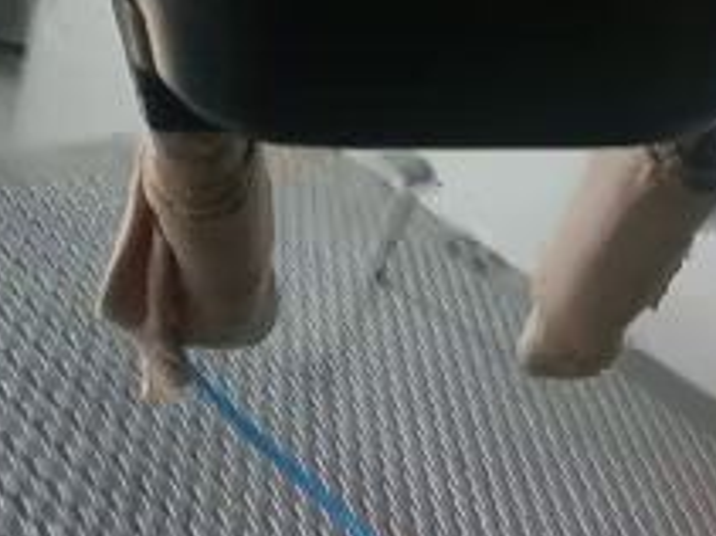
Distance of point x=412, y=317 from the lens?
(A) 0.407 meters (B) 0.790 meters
(B) 0.790 meters
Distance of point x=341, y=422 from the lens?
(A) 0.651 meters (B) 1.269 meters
(A) 0.651 meters
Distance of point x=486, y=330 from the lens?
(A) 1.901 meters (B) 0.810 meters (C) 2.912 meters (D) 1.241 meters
(B) 0.810 meters
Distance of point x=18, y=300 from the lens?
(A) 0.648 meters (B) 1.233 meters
(A) 0.648 meters
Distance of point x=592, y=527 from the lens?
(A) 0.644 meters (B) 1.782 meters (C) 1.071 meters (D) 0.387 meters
(A) 0.644 meters
